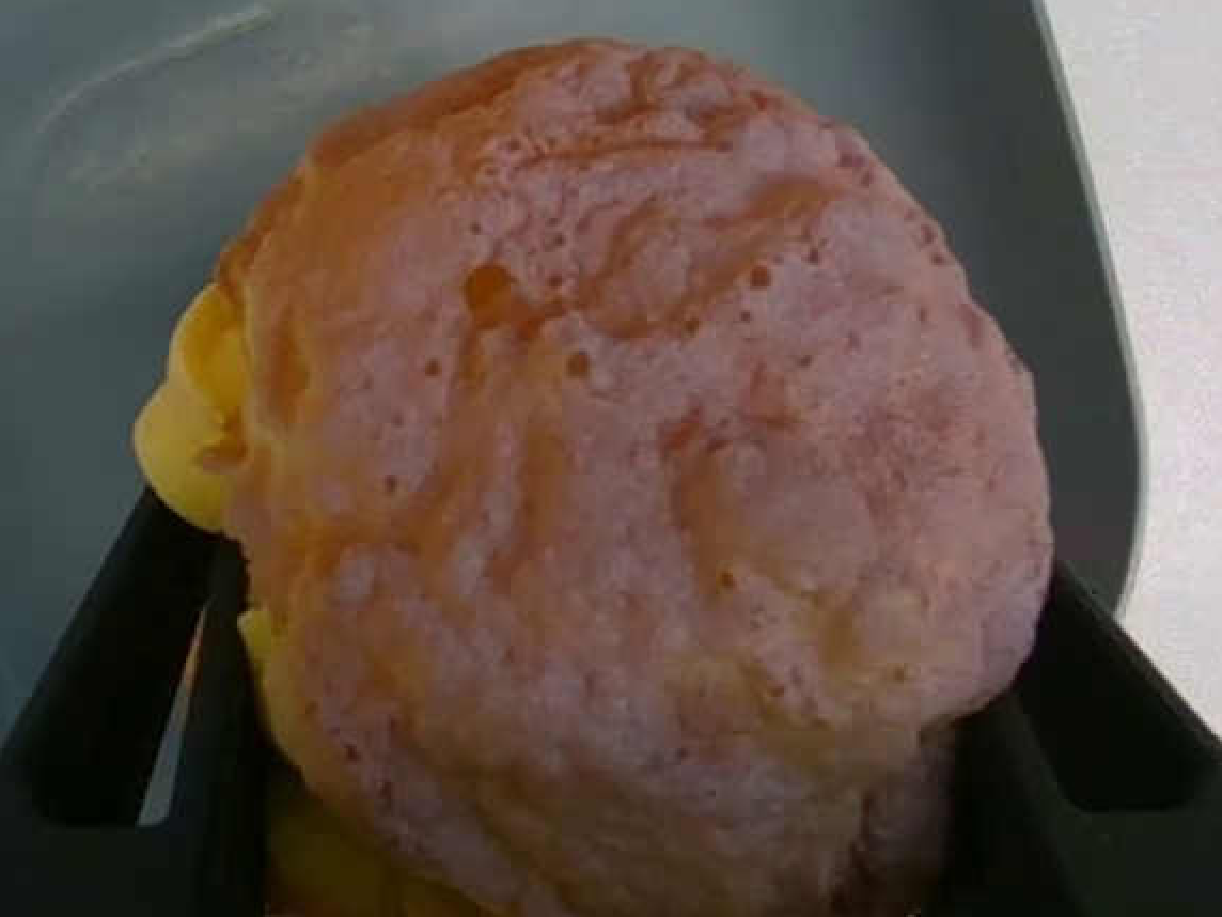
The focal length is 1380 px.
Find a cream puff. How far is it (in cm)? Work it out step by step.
Position in the image: (659, 379)
Edges: (241, 642), (1043, 456)
Apparent span = √((1043 − 241)² + (642 − 456)²) = 823 px
Physical span ≈ 5.7 cm
Depth = focal length × physical span / apparent span = 1380 × 5.7 / 823 = 9.6 cm
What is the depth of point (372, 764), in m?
0.09
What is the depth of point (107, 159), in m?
0.15
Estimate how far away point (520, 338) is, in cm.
9.3
